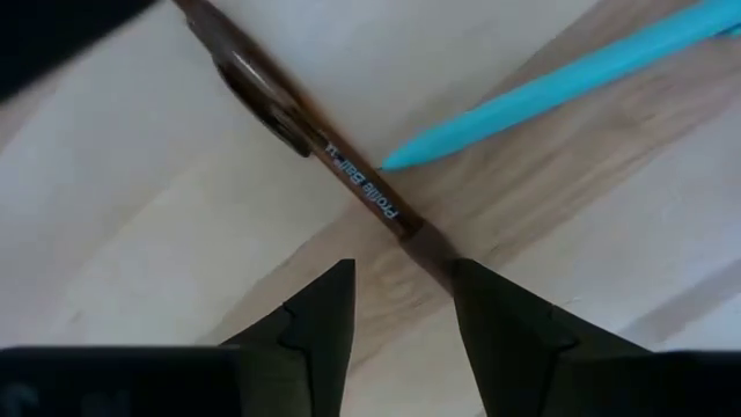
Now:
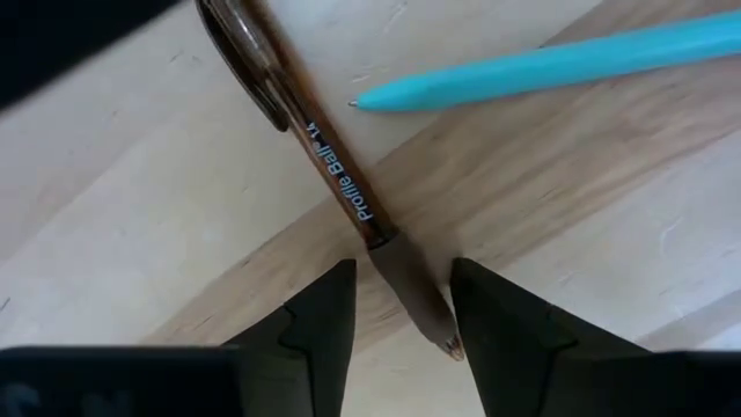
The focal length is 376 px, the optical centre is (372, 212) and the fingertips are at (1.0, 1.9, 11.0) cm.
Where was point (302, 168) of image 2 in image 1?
[327, 182]
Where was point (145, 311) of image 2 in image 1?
[202, 312]
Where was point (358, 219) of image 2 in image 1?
[385, 217]
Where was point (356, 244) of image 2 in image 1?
[386, 238]
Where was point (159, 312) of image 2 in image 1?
[214, 312]
